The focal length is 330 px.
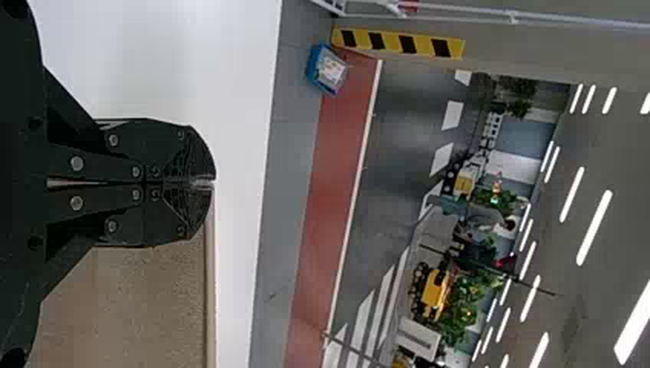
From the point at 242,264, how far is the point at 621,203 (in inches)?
225.88

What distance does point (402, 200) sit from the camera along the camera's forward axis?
16.266ft

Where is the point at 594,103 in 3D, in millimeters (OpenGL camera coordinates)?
(6354, 1872, -7762)

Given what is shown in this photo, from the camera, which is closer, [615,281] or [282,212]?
[282,212]

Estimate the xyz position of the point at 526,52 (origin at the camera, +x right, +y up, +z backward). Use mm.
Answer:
(989, 638, -1615)

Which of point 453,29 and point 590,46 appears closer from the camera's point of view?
point 590,46

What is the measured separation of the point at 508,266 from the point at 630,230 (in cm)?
260.9

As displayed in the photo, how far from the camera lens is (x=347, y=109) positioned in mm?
2579

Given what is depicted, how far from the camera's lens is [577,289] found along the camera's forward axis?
5134 millimetres

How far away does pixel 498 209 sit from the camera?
8.470 meters

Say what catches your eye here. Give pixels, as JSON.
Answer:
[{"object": "towel", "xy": [146, 305]}]

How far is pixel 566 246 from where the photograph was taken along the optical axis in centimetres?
639.9

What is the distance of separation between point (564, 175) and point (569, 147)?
3.175ft

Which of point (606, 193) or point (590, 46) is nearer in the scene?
point (590, 46)

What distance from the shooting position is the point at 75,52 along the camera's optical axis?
27.5 cm

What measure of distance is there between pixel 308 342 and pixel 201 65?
334.5cm

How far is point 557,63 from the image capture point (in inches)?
61.62

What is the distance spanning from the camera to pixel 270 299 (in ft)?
7.724
